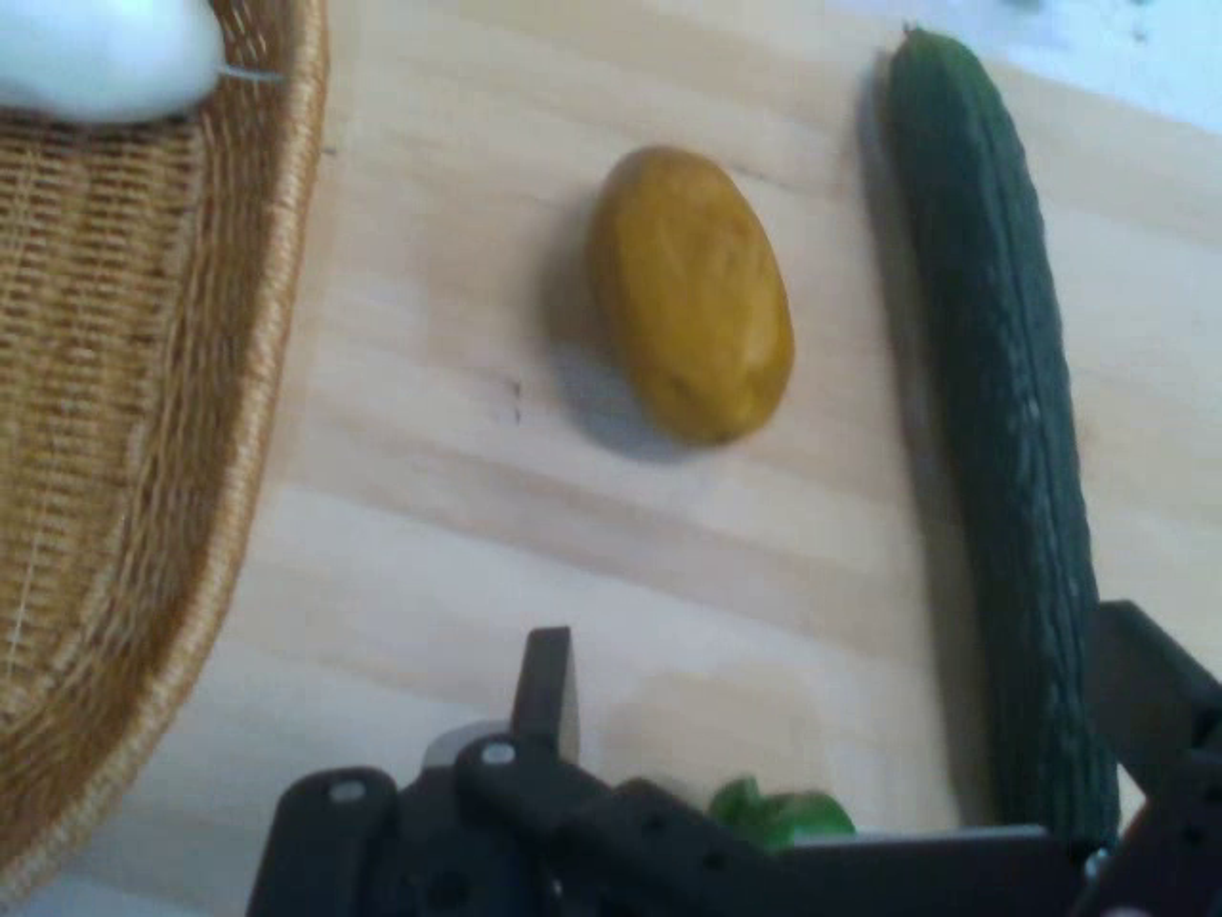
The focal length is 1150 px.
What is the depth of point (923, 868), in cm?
10.7
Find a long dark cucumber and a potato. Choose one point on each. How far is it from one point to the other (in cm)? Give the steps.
Long dark cucumber: pixel (997, 419), depth ≈ 34.9 cm
Potato: pixel (692, 295), depth ≈ 32.2 cm
Gap across the image ≈ 10.0 cm
Depth gap = 34.9 - 32.2 = 2.7 cm
Distance = √(gap across the image² + depth gap²) = √(10.0² + 2.7²) = 10.4 cm
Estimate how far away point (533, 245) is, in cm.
37.8
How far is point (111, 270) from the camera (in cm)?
35.1
